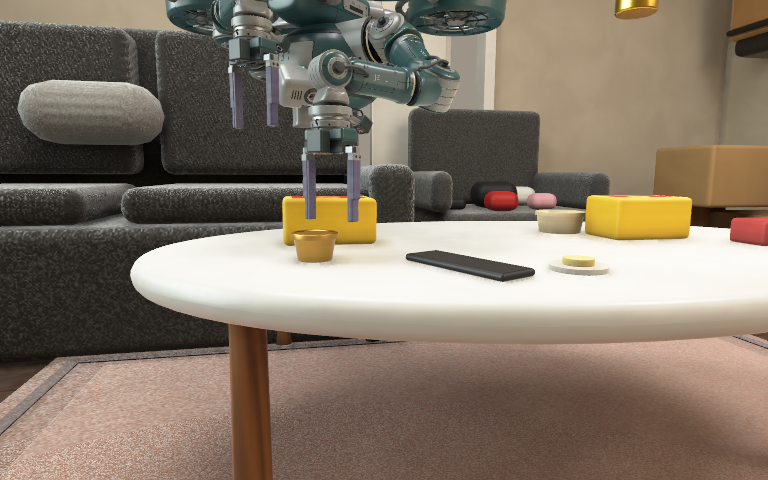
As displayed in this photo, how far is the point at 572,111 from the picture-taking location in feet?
10.958

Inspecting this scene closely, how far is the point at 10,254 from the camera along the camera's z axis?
4.696ft

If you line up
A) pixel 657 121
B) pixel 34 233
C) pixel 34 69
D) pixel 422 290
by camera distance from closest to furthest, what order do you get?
pixel 422 290
pixel 34 233
pixel 34 69
pixel 657 121

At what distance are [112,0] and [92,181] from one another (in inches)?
48.27

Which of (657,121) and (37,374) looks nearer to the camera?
(37,374)

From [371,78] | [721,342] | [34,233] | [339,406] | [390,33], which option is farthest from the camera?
[721,342]

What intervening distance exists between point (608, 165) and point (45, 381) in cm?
342.2

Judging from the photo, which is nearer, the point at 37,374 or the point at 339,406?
the point at 339,406

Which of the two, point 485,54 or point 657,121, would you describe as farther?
point 657,121

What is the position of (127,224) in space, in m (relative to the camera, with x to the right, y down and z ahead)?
(-0.834, -0.050, 1.578)

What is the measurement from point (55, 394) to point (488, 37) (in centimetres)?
294.1

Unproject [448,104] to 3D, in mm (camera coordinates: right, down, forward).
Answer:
(120, -252, 901)

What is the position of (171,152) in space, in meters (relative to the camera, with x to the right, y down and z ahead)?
(-0.900, -0.370, 2.054)

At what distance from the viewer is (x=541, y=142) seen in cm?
332.5

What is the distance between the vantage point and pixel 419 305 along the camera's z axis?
1.743 feet

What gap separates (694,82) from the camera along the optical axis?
3.498 meters

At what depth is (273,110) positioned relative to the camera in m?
0.848

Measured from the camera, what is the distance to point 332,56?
74.8 centimetres

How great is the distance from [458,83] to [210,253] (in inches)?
20.99

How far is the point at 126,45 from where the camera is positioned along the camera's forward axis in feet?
6.539

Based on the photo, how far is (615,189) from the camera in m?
3.487

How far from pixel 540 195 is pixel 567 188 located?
25.0 centimetres

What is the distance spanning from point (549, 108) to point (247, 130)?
2.138 metres
